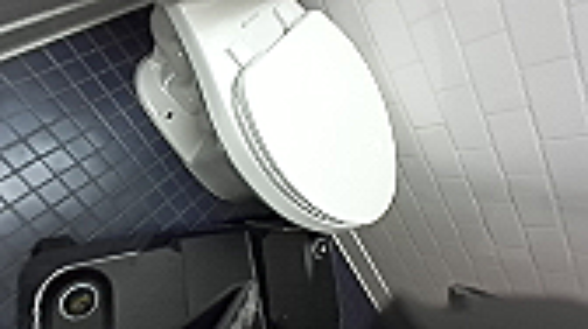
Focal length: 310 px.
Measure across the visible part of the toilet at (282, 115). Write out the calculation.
Actual size ≈ 62.6 cm
Endpoints: (148, 115), (386, 115)
Apparent size = 386 - 148 = 238 px
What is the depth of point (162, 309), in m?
0.570
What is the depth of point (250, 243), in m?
0.758
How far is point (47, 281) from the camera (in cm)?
47.7
